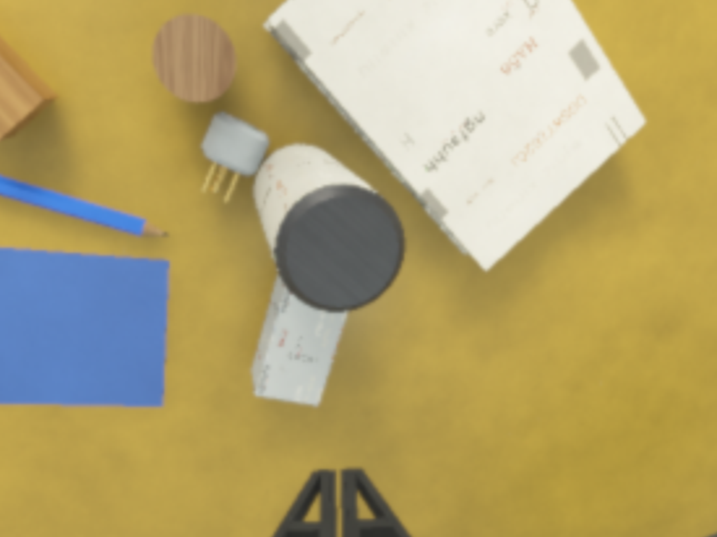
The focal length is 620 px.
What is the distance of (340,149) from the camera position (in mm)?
367

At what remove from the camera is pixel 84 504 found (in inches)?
15.70

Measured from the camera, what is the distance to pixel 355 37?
317mm

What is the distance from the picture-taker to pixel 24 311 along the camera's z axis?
35.2 cm

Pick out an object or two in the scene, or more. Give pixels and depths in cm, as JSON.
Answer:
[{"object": "book", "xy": [460, 53], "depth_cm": 33.1}, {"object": "cylinder", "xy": [194, 58], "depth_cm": 27.3}, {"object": "can", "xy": [327, 230], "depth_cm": 24.0}, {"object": "plug", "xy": [233, 149], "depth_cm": 32.4}, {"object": "box", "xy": [295, 348], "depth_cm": 35.9}, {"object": "pencil", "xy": [45, 199], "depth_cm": 33.2}]

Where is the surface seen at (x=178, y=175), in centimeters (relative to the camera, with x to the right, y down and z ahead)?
(-10.1, -5.1, 35.2)

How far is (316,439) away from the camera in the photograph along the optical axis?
0.422 metres

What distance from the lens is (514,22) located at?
33.2 cm

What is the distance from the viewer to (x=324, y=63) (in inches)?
12.50

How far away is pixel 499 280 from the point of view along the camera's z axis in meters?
0.416
